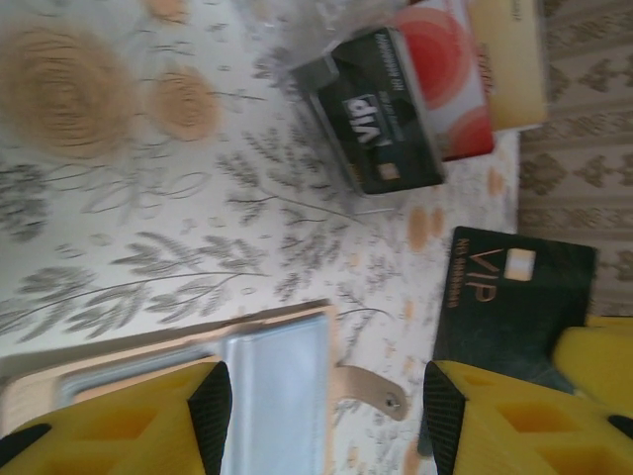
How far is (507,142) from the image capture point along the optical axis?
537 millimetres

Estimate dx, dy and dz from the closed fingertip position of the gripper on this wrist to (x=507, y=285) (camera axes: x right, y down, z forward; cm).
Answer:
(6.5, -1.7, 4.3)

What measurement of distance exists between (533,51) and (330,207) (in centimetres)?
13.3

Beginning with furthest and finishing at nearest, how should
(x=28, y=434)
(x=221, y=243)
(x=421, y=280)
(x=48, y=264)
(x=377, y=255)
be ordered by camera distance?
(x=421, y=280)
(x=377, y=255)
(x=221, y=243)
(x=48, y=264)
(x=28, y=434)

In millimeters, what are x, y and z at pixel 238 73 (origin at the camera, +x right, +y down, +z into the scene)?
(-36, -74, 172)

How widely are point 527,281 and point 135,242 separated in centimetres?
14.2

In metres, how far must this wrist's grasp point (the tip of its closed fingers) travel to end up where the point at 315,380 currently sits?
0.13

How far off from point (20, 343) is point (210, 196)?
82 mm

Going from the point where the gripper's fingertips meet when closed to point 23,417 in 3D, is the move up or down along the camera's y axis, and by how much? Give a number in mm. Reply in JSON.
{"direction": "down", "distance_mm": 20}

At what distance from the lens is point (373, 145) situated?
0.692 ft

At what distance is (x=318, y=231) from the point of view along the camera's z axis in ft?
0.73

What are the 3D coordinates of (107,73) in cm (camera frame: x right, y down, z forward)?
(-7.2, -5.6, 13.0)

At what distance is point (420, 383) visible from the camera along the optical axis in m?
0.34

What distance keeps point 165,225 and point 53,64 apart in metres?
0.06

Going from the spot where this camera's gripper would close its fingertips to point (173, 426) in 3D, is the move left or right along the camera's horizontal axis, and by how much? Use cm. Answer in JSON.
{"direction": "left", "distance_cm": 2.6}

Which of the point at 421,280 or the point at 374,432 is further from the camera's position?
the point at 421,280

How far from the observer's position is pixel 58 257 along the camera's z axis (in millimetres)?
121

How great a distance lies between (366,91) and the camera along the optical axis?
0.19 metres

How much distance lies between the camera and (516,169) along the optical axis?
1.899 feet

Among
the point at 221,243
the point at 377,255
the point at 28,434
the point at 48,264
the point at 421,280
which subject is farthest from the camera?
the point at 421,280

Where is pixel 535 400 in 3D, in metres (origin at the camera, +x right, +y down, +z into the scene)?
(0.039, 0.029, 0.069)

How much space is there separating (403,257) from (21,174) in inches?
9.74

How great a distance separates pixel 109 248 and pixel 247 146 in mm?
76

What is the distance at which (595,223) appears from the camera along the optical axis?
57.1cm

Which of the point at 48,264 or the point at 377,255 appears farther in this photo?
the point at 377,255

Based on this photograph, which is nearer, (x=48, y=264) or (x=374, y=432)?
(x=48, y=264)

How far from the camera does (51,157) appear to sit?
11.9cm
